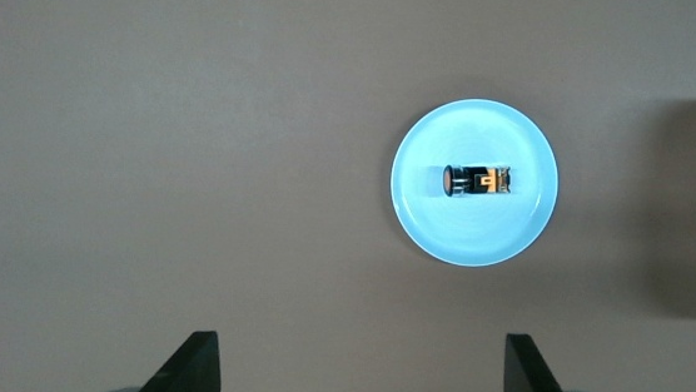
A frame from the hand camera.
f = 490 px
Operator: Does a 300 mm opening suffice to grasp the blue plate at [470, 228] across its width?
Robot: yes
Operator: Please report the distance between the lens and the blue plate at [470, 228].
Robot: Depth: 0.553 m.
